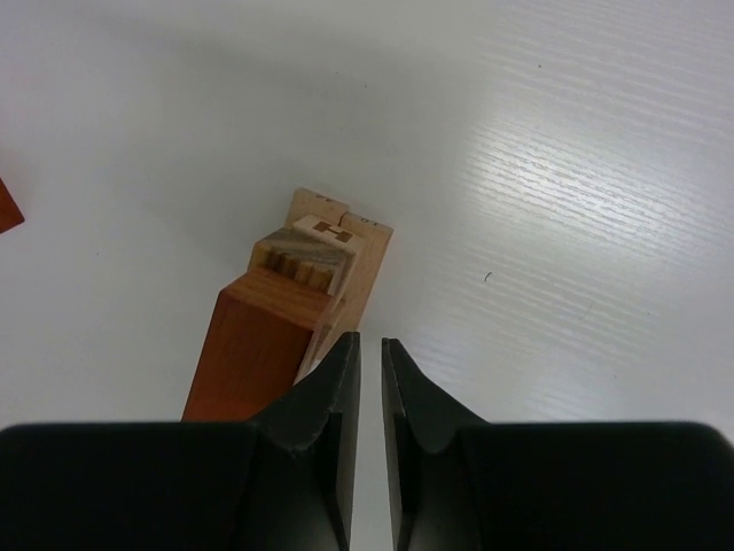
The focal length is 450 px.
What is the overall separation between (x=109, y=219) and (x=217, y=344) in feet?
0.499

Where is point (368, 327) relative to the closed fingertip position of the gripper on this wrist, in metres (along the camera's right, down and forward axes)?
(-0.001, 0.003, 0.088)

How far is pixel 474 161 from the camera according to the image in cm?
20.7

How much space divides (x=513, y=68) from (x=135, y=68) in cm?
17.8

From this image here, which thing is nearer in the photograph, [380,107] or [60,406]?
[380,107]

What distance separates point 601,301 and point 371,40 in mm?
162

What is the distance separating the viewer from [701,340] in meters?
0.215

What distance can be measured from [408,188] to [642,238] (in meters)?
0.110

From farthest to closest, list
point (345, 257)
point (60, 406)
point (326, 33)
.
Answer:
1. point (60, 406)
2. point (326, 33)
3. point (345, 257)

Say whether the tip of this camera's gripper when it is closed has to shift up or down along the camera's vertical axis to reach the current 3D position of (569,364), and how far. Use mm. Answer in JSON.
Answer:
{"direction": "down", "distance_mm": 21}

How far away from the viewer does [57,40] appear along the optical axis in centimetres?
21.8

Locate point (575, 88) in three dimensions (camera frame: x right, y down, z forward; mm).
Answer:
(86, -83, 193)

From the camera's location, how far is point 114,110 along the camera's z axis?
0.224m

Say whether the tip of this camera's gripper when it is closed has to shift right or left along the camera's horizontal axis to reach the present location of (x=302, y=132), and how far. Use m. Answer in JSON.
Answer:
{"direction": "left", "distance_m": 0.032}

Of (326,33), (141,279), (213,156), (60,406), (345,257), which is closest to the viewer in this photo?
(345,257)

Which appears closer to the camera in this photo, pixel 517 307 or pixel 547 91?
pixel 547 91

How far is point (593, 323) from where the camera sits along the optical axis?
220 millimetres

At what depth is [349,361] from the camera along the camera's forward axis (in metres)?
0.121

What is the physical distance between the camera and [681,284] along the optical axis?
0.686 ft

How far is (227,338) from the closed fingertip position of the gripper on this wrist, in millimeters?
44

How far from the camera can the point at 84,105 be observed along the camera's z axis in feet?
0.738

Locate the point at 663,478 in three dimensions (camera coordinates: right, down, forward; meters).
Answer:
(0.020, 0.014, 0.031)

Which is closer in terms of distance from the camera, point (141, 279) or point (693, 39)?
point (693, 39)

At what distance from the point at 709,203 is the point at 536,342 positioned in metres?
0.098

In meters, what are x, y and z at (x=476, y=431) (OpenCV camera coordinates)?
(0.009, 0.013, 0.039)

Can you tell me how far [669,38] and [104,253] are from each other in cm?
29.0

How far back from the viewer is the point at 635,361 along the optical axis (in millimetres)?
222
